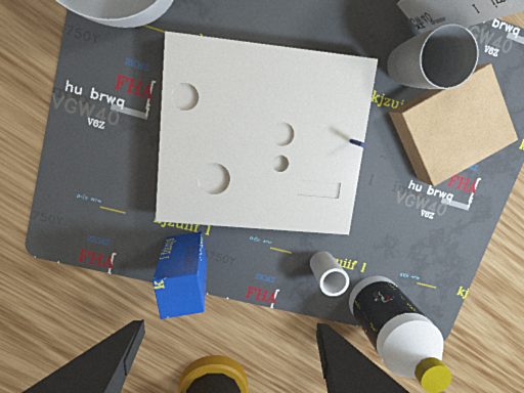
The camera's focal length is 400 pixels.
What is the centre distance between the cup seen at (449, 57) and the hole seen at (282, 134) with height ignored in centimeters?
16 centimetres.
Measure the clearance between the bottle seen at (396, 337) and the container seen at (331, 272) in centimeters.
4 centimetres.
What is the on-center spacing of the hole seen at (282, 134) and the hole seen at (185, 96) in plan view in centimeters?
11 centimetres.
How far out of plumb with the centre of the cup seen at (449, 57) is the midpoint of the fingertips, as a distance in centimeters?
24 centimetres.
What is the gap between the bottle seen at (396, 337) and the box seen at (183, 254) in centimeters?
19 centimetres.
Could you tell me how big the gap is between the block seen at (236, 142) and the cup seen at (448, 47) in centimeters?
2 centimetres.
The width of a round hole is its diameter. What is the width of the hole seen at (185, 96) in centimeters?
3 centimetres.
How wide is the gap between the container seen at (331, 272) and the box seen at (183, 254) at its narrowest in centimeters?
13 centimetres.
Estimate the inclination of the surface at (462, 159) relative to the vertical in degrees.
90 degrees.
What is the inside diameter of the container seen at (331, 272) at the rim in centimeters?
3 centimetres.
